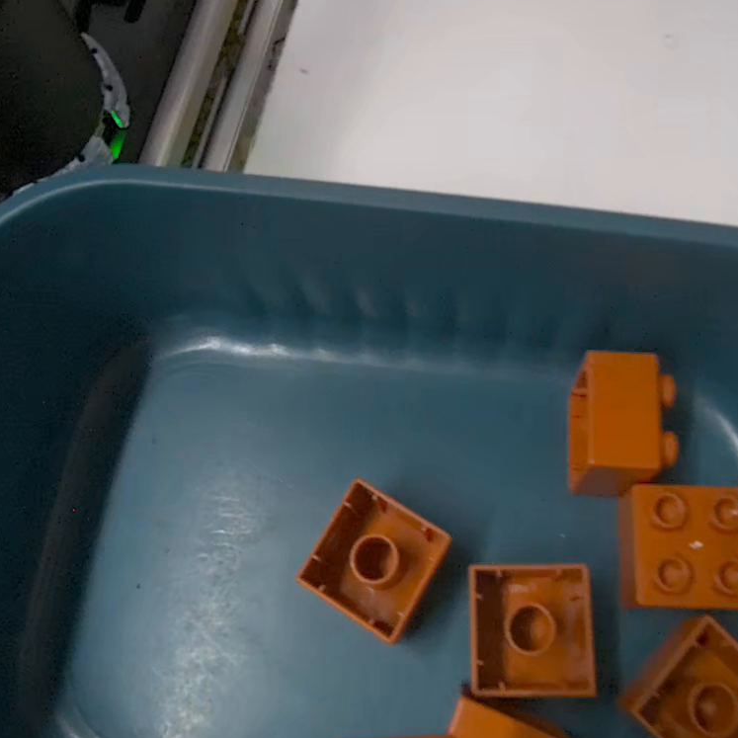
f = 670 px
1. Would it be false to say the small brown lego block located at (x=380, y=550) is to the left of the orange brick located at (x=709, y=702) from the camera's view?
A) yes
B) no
B
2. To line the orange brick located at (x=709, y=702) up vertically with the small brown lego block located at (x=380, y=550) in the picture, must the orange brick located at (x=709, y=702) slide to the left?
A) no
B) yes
B
